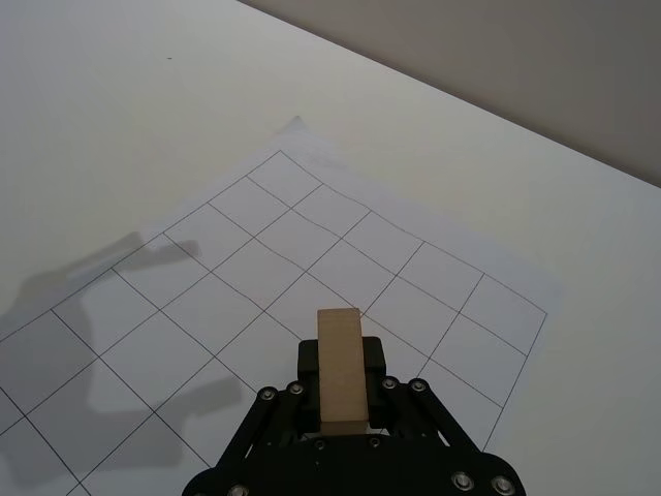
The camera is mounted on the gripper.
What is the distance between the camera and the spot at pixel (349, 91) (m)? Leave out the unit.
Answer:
0.334
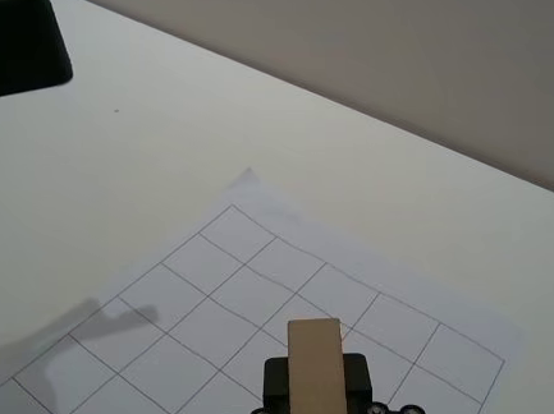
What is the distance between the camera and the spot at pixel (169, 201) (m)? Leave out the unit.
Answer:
0.361
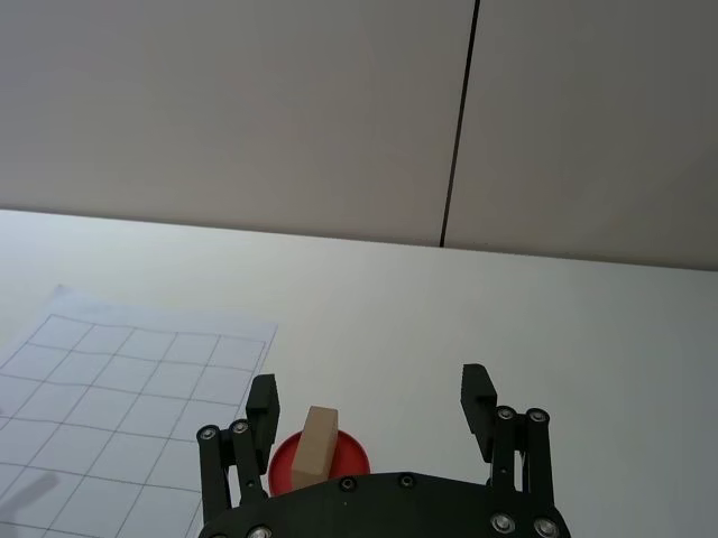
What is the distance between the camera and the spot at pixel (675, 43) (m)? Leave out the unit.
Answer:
0.368
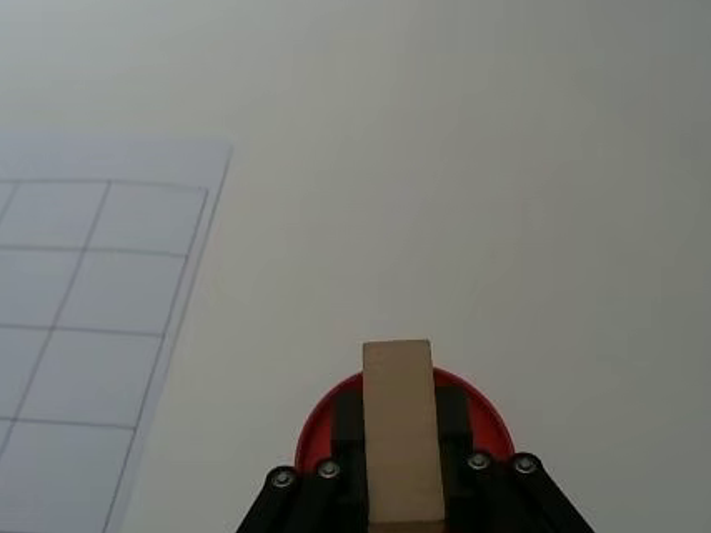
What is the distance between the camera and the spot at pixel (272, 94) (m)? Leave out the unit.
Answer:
0.308
